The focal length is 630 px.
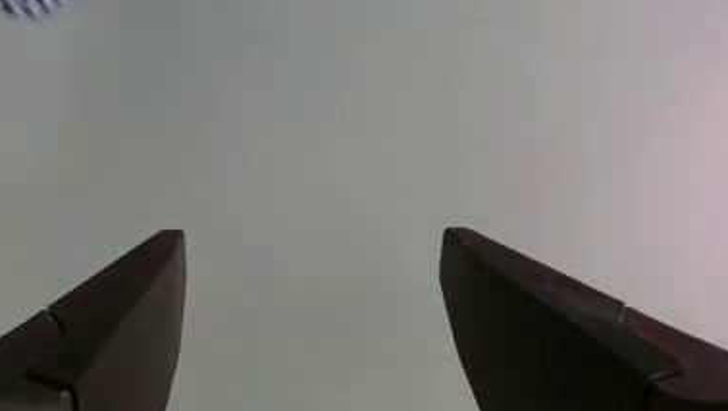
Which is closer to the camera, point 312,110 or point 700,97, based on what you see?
point 312,110

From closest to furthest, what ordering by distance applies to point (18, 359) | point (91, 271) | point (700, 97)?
point (18, 359) < point (91, 271) < point (700, 97)

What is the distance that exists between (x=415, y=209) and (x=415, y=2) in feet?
0.213

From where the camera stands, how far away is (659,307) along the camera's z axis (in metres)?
0.193

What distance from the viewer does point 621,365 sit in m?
0.070

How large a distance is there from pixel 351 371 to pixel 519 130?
8.6 centimetres

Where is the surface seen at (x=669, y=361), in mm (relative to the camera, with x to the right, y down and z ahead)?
(30, 16, 70)

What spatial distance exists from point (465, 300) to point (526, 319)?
1.7 centimetres

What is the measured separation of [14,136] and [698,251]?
198 millimetres

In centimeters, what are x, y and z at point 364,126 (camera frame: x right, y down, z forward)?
(0.0, -2.3, 18.0)

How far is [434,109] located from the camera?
187mm

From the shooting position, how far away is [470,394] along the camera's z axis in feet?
0.571

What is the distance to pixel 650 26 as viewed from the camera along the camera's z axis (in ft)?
0.703

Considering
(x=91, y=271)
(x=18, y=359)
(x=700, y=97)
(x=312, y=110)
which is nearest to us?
(x=18, y=359)

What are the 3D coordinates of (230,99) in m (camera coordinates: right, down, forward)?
(-0.038, -0.030, 0.171)

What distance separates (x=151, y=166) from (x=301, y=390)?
70mm

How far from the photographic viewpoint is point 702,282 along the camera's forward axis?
7.82 inches

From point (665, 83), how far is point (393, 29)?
3.53 inches

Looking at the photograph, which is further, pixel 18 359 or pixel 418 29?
pixel 418 29

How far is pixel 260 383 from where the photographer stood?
6.27 inches

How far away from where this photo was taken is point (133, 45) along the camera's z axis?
16.6cm

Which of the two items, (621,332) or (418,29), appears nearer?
(621,332)

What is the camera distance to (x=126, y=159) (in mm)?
160
